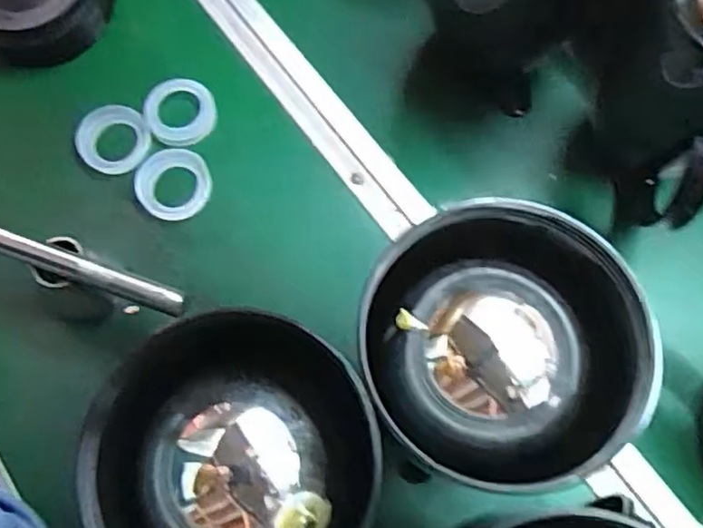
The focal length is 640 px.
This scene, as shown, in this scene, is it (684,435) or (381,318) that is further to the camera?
(684,435)

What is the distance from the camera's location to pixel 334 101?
1.740 ft

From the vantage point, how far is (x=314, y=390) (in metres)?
0.305

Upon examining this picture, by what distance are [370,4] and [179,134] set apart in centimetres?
20.1

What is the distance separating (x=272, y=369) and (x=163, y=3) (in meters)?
0.627

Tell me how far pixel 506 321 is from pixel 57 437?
1.111 ft

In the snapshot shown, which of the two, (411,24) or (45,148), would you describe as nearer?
(411,24)

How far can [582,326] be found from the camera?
317mm

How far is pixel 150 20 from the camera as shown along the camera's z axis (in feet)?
2.645

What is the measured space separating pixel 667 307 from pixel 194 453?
0.385 meters

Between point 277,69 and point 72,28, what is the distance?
172 millimetres

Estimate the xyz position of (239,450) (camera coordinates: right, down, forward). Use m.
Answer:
(-0.053, 0.089, 0.302)

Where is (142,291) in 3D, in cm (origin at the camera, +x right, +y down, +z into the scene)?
(-13.9, 1.8, 41.8)

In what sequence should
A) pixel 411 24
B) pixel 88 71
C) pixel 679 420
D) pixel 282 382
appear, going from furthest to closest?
1. pixel 88 71
2. pixel 411 24
3. pixel 679 420
4. pixel 282 382

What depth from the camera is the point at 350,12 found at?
1.853 ft

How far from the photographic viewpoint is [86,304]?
0.480m

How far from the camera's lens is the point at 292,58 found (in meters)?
0.542

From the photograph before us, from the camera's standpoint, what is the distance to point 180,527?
0.292 metres

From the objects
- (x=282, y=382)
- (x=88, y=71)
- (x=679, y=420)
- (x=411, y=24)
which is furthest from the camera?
(x=88, y=71)

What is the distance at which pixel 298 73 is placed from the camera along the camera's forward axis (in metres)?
0.537

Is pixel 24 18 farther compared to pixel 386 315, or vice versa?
pixel 24 18

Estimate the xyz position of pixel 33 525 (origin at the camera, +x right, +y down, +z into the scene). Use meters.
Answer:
(-0.206, 0.170, 0.406)

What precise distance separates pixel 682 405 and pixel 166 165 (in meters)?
0.432
